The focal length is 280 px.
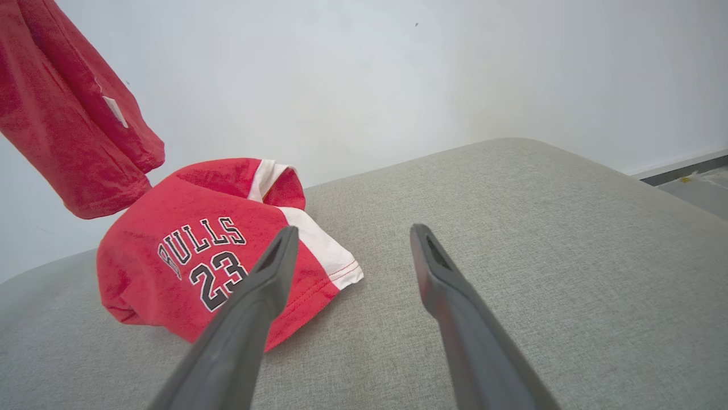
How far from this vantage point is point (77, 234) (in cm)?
65.5

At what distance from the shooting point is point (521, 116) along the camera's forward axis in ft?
2.03

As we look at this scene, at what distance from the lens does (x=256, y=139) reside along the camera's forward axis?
59.2 centimetres

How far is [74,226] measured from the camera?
0.64 metres

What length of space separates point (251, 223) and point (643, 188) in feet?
1.23

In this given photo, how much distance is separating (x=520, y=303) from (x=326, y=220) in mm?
223

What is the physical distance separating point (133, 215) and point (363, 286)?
7.33 inches

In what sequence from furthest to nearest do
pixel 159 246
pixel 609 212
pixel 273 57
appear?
pixel 273 57 → pixel 609 212 → pixel 159 246

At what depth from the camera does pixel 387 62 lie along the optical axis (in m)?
0.55

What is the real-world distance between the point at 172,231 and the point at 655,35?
942 mm

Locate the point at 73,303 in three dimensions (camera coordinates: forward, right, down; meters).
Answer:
(0.318, -0.350, 0.093)

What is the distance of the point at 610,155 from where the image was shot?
0.68 metres

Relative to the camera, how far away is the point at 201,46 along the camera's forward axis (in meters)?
0.51

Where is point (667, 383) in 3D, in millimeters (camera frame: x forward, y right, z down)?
(136, 159, 83)

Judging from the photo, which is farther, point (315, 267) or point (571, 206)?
point (571, 206)

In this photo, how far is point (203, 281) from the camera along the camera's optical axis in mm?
197

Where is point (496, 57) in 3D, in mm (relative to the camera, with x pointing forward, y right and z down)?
(559, 268, -343)

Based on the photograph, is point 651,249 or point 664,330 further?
point 651,249

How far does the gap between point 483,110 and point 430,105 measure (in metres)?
0.12

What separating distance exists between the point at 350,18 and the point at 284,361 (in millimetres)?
573

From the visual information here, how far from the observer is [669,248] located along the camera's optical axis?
0.20 m

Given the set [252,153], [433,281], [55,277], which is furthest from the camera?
[252,153]
